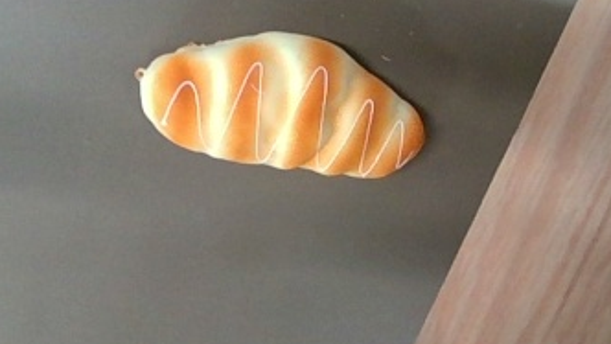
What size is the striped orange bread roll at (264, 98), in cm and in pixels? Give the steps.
Real span ≈ 13.0 cm
Endpoints: (141, 82), (419, 118)
Span in pixels = √((419 - 141)² + (118 - 82)²) = 280 px
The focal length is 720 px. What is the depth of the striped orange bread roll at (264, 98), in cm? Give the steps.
Distance from the camera = focal length × real span / span in pixels = 720 × 13.0 / 280 = 33.4 cm
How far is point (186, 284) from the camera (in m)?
0.382
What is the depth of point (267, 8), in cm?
32.4
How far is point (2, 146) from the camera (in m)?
0.329
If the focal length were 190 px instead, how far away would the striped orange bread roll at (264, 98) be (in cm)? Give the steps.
Distance from the camera = focal length × real span / span in pixels = 190 × 13.0 / 280 = 8.8 cm
